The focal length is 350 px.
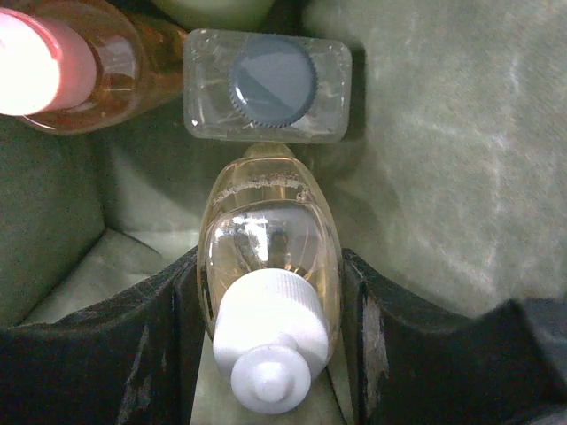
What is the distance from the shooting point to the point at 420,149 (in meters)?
0.119

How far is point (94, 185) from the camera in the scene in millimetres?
298

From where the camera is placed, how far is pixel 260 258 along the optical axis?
111mm

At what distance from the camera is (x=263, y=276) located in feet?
0.333

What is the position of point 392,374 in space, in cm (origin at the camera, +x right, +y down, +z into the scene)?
(2.0, 3.2, 6.7)

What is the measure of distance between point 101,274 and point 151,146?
4.64 inches

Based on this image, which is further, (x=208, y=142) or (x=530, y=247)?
(x=208, y=142)

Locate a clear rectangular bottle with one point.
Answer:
[267, 86]

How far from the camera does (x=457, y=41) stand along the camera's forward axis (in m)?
0.095

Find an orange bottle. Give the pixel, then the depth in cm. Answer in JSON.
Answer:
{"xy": [53, 66], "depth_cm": 10.4}

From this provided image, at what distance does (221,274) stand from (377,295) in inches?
1.95

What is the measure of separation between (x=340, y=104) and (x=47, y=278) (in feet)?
0.683

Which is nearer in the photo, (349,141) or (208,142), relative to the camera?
(349,141)

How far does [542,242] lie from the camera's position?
77 millimetres

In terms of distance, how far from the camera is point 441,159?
10.8cm

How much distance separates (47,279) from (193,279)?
0.529 feet

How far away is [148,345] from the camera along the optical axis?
7.9 centimetres

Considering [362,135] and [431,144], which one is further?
[362,135]

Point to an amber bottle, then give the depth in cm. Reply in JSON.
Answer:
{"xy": [267, 221], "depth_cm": 11.5}

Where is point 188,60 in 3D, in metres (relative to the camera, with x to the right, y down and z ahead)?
(-0.038, -0.056, 0.130)
